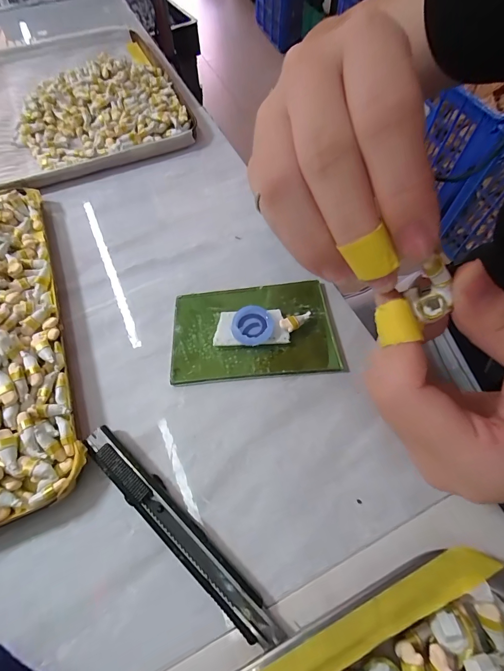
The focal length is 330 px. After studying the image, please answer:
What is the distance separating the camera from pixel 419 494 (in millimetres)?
177

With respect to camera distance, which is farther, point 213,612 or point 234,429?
point 234,429

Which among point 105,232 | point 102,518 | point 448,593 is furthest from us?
point 105,232

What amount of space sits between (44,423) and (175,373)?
0.07 m

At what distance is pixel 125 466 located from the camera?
172 mm

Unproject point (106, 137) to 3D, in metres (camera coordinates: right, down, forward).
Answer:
(-0.130, -0.178, 0.299)

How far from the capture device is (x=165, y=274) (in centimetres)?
24.4

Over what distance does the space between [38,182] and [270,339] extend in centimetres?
24.0

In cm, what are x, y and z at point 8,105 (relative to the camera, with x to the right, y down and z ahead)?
(-24.5, -23.1, 33.4)

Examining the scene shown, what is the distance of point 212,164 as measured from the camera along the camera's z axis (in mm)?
302

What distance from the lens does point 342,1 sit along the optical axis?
1.32 metres

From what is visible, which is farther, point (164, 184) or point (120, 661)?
point (164, 184)

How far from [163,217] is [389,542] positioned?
0.27 metres

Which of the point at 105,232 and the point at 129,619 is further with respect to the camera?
the point at 105,232

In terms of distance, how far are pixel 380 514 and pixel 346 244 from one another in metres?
0.14

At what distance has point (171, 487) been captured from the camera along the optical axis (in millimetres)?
176

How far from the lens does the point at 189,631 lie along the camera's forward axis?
0.15 m

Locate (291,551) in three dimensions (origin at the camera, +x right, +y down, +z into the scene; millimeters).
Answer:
(19, 106, 163)

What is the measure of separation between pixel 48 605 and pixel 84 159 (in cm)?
31.2

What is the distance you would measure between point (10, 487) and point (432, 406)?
19.7 cm

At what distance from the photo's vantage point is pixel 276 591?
0.512 feet

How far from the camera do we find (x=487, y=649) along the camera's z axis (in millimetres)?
141

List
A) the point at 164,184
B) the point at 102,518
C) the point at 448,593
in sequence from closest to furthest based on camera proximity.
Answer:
the point at 448,593, the point at 102,518, the point at 164,184
